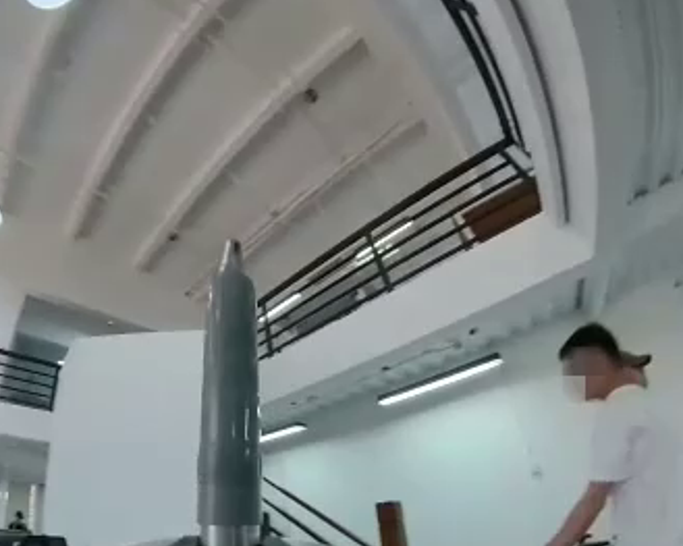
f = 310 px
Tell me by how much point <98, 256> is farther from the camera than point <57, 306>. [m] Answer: 0.98
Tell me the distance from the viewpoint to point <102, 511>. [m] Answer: 1.12
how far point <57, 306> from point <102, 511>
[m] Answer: 4.68
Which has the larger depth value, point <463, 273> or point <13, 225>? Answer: point <13, 225>
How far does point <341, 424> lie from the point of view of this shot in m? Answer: 3.43
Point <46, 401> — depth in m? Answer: 2.88
